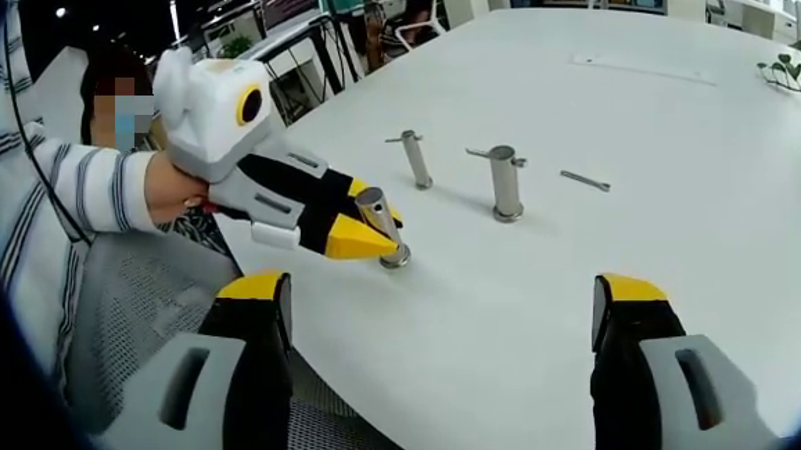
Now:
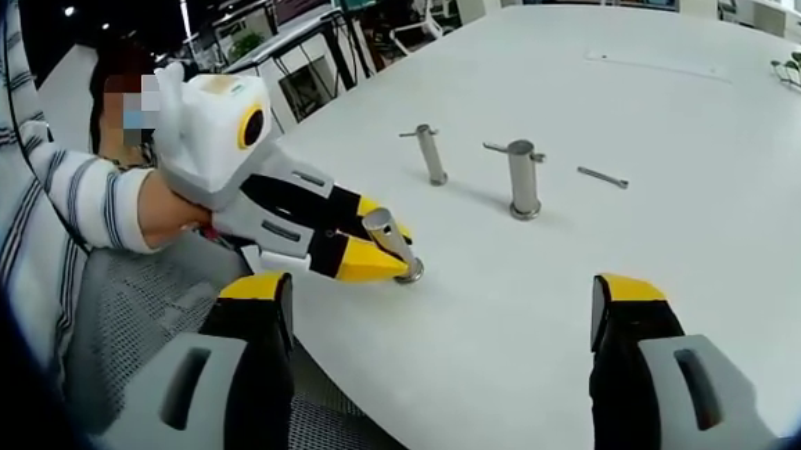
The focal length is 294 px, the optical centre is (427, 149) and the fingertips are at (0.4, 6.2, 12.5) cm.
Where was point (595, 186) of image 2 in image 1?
[577, 189]
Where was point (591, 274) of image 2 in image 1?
[592, 275]
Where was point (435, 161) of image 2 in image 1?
[421, 166]
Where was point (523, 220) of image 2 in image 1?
[506, 223]
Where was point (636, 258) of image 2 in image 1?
[620, 259]
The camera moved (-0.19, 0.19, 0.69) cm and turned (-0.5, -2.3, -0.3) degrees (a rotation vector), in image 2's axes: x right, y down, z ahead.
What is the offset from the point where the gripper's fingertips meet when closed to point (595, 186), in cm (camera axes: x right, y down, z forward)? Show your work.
In image 1: (577, 189)
Lens distortion: too large to triangulate
Depth by eye ≈ 22.9 cm
Right of the camera ≈ 14.8 cm
Down from the camera ≈ 3.3 cm
From the fingertips = (right, down, depth) − fingertips = (14.8, 3.3, 22.9) − (0.4, 6.2, 12.5) = (14.4, -2.9, 10.4) cm
Would the fingertips close on that exact spot? no
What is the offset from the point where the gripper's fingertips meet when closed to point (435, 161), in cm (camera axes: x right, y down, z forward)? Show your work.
In image 1: (421, 166)
Lens distortion: small
Without the rotation = (421, 166) rotated by (0.5, 2.3, 0.3) degrees = (433, 163)
Disparity in x = 433 − 435 = -2 px, too small to triangulate
Depth by eye ≈ 27.7 cm
Right of the camera = (x − centre x) × depth / focal length = (435 − 427) × 27.7 / 294 = 0.8 cm
Down from the camera = (y − centre y) × depth / focal length = (161 − 149) × 27.7 / 294 = 1.1 cm
From the fingertips = (right, down, depth) − fingertips = (0.8, 1.1, 27.7) − (0.4, 6.2, 12.5) = (0.4, -5.1, 15.2) cm
Would the fingertips close on that exact spot? no
